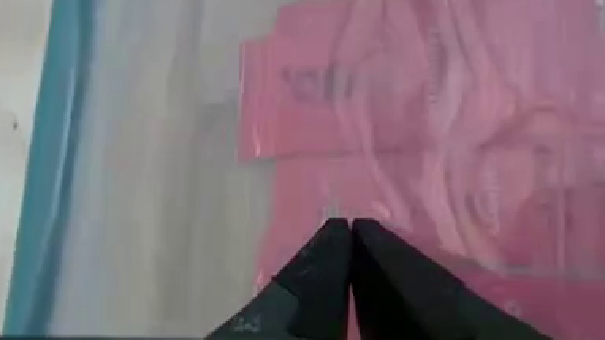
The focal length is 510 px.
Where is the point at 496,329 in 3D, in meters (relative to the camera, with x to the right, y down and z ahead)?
(0.023, 0.019, 0.061)

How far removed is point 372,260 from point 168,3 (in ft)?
0.586

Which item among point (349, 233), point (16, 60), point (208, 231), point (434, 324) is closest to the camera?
point (434, 324)

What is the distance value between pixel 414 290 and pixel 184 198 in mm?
148

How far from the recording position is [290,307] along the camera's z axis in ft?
0.221

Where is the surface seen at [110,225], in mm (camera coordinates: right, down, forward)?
(-83, 24, 222)

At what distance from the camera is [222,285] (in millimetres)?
192

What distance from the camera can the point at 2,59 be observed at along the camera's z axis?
26.6cm

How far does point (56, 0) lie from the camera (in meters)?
0.248

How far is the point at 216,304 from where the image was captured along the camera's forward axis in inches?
7.60

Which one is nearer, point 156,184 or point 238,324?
point 238,324

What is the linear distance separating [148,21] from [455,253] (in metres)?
0.164

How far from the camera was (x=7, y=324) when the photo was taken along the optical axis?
23.8 centimetres

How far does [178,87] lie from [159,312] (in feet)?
0.302

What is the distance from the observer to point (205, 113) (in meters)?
0.208

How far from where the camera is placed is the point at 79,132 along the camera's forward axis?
0.235 meters

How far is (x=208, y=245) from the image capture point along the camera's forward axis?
0.198 metres

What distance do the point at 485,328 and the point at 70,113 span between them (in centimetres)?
22.3

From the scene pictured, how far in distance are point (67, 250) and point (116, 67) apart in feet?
0.280

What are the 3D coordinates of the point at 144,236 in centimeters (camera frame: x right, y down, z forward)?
(-6.5, 2.7, 21.3)

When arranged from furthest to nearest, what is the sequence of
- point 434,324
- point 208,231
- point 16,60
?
point 16,60, point 208,231, point 434,324

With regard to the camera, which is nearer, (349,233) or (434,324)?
(434,324)
